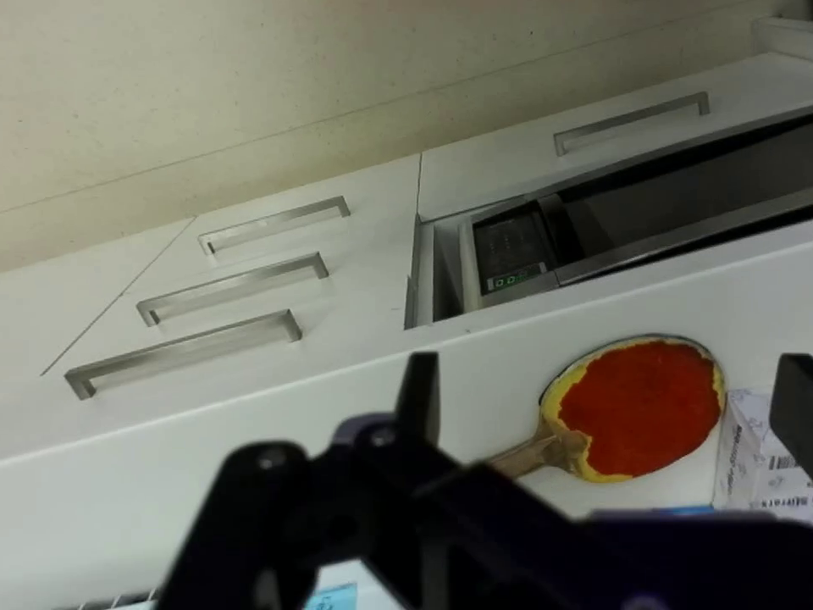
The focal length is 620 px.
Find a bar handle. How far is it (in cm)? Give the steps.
Location: (184, 345)
Edge pixels: (70, 386), (296, 323)
Size in pixels = √((296 − 70)² + (386 − 323)²) = 235 px
True size ≈ 23.8 cm
Depth = focal length × true size / size in pixels = 620 × 23.8 / 235 = 62.8 cm
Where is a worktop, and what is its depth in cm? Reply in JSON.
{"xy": [111, 499], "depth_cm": 55.6}
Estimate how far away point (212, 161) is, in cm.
128.3
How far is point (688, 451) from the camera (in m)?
0.58
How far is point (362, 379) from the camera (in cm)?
51.7
